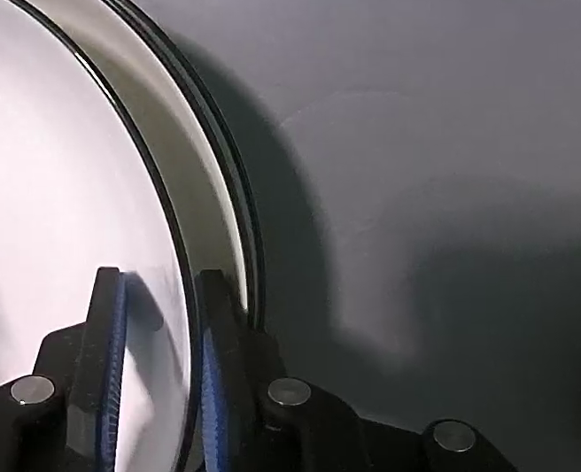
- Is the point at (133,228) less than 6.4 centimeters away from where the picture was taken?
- no
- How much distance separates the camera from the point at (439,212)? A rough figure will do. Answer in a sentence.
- It's roughly 13 centimeters from the lens.
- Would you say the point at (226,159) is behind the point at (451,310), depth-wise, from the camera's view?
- no
